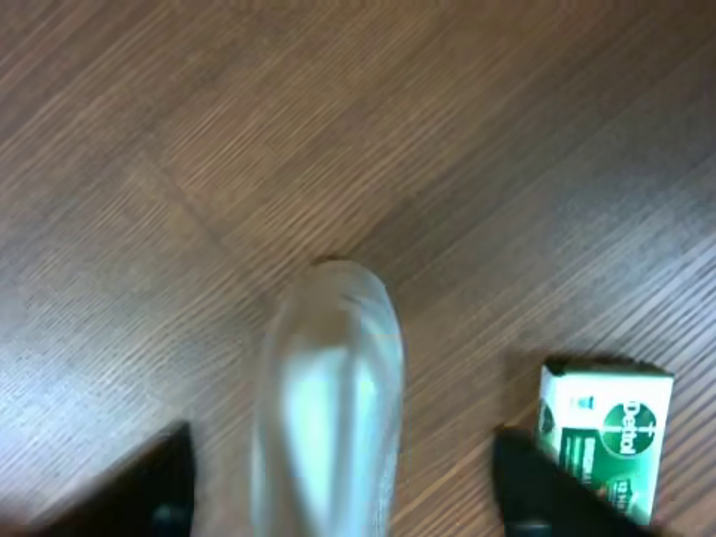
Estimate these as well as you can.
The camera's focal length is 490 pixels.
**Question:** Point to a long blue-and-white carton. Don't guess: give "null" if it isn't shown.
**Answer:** null

**Question:** Give a pixel on the green printed carton, and its distance along the optical axis in centimetres. Don't guess: give "null" if it isn't shown.
**Answer:** (604,427), 22.4 cm

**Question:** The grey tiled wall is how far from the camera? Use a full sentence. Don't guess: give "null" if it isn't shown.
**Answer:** null

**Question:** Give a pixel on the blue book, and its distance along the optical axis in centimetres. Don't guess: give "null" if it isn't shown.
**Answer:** null

**Question:** What's the spatial distance between the spot at (172,252) and the spot at (625,142)? Use a full sentence.
**Answer:** The straight-line distance between the spot at (172,252) and the spot at (625,142) is 22.7 cm.

**Question:** Using depth, how far is the spot at (402,249) from the spot at (591,330)? Use a full sentence.
**Answer:** Between the spot at (402,249) and the spot at (591,330), the distance is 10.6 cm.

